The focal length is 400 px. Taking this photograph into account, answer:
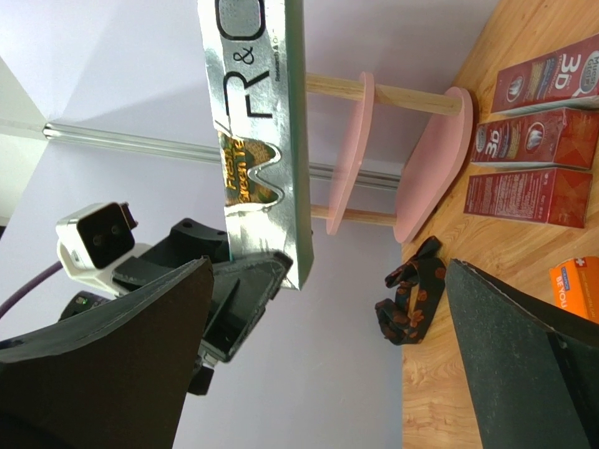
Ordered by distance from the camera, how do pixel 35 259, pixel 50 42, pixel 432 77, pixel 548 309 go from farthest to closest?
pixel 35 259 → pixel 50 42 → pixel 432 77 → pixel 548 309

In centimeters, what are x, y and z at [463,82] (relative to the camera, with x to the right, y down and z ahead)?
(30.6, -26.5, 72.2)

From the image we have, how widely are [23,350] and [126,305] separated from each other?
31 millimetres

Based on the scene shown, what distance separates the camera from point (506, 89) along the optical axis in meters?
0.482

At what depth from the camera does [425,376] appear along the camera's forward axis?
0.727 meters

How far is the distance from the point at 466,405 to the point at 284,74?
0.553 meters

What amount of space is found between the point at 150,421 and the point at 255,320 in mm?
164

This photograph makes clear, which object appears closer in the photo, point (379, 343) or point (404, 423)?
point (404, 423)

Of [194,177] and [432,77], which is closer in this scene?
[432,77]

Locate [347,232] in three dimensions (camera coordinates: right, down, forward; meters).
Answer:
(0.128, 0.022, 1.053)

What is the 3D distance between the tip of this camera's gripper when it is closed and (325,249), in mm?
883

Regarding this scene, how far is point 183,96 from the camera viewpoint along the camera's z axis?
93.5 centimetres

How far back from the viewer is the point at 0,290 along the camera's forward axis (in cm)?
91.4

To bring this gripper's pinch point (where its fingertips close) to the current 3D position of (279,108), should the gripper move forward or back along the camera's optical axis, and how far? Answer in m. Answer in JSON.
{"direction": "forward", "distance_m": 0.055}

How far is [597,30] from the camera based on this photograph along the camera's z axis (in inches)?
15.33

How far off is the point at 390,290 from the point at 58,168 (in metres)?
0.889

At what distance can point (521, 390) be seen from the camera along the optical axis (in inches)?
3.34

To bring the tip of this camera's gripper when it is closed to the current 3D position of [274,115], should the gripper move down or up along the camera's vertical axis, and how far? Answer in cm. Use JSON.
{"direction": "up", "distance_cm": 7.2}

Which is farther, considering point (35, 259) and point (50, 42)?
point (35, 259)

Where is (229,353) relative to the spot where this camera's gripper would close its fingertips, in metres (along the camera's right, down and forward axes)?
(-0.056, 0.069, 0.123)

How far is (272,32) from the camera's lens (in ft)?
0.613

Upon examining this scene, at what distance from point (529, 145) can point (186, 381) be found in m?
0.436

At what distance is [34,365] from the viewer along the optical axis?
66 millimetres

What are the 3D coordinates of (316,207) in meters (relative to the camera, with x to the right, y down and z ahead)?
(0.043, -0.041, 0.953)

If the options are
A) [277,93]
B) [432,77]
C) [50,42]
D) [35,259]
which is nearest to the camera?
[277,93]

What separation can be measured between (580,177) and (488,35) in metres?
0.386

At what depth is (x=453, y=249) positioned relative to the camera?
0.672m
